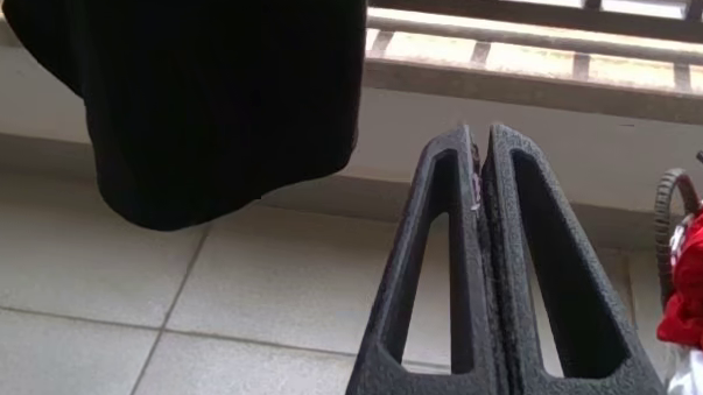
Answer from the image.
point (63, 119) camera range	1.131 m.
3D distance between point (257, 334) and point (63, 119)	0.437 m.
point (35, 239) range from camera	1.112 m.
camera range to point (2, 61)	1.071 m.
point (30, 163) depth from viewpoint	1.202 m.
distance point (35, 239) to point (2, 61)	0.252 m.
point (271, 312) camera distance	1.019 m.
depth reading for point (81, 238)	1.115 m.
